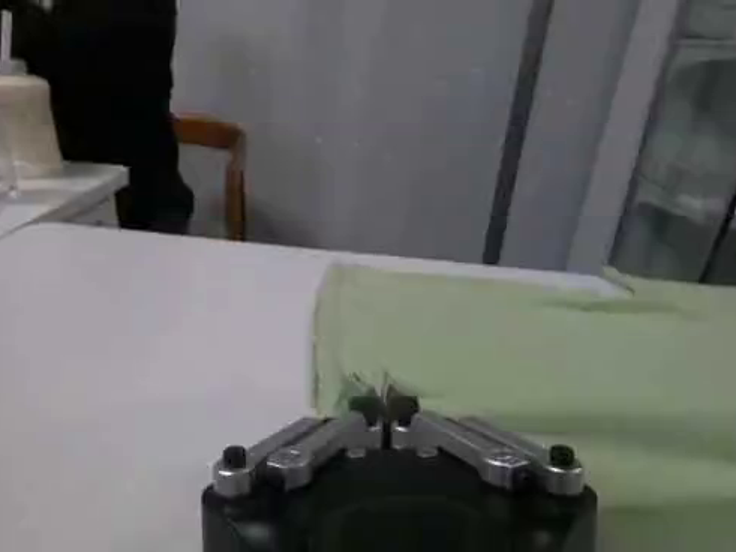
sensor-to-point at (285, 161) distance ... 1.80 m
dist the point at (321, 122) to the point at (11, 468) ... 1.62 m
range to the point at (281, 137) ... 1.77 m
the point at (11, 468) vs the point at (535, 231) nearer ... the point at (11, 468)
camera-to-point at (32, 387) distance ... 0.32 m
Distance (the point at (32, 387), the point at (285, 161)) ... 1.57 m
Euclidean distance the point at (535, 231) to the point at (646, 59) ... 0.64 m
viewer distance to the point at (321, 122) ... 1.75 m
